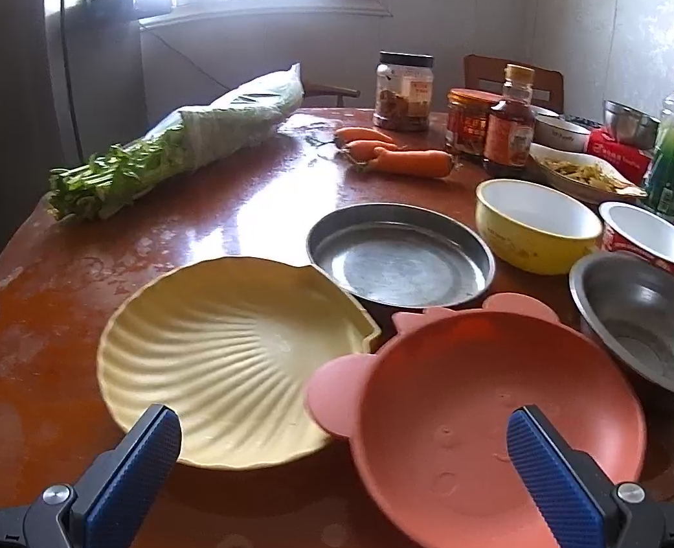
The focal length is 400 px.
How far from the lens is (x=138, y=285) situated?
27.3 centimetres

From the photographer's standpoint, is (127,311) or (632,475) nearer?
(632,475)

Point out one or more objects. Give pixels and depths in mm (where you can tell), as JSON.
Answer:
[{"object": "flat steel plate", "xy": [399, 262], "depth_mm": 304}, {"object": "sauce bottle", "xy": [509, 126], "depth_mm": 443}, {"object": "steel bowl", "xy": [655, 333], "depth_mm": 233}, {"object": "red-and-white bowl", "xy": [649, 230], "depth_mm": 305}, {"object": "yellow shell-shaped plate", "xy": [221, 359], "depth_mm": 209}, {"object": "yellow bowl", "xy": [535, 223]}]

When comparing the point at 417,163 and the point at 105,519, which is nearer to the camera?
the point at 105,519

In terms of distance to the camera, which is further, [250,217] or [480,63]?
[480,63]

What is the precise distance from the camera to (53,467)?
14.6 cm

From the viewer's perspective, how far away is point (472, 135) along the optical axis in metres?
0.52

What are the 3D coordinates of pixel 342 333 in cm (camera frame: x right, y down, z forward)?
(0.3, 3.3, 22.0)

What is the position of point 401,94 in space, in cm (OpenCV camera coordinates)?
(10.6, -30.5, 61.8)

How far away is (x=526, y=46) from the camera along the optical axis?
134.8 centimetres

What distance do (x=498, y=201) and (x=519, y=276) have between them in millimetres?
79

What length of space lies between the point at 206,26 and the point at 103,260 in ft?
4.16

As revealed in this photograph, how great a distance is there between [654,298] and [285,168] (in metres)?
0.42

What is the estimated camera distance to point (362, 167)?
456mm

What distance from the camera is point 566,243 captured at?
0.846ft

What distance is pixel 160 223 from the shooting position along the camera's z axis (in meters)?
0.35

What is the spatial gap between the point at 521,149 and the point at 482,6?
124.4 centimetres

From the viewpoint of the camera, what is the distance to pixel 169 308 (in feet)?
0.75
